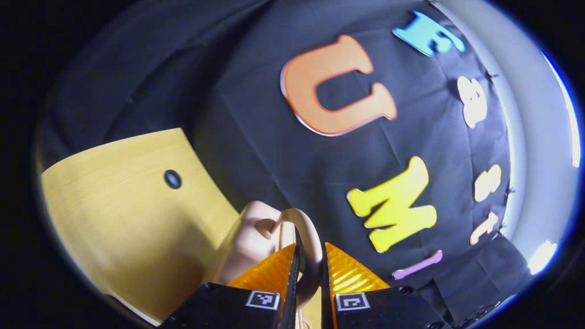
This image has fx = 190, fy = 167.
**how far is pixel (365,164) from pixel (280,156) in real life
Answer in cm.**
I get 23.6 cm.

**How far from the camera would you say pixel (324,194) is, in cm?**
It's about 50.3 cm away.

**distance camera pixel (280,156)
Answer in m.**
Depth: 0.478 m.

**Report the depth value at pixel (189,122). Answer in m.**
Estimated at 0.457 m.

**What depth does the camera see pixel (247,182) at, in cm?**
Maybe 50.1 cm.

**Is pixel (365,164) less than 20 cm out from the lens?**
no

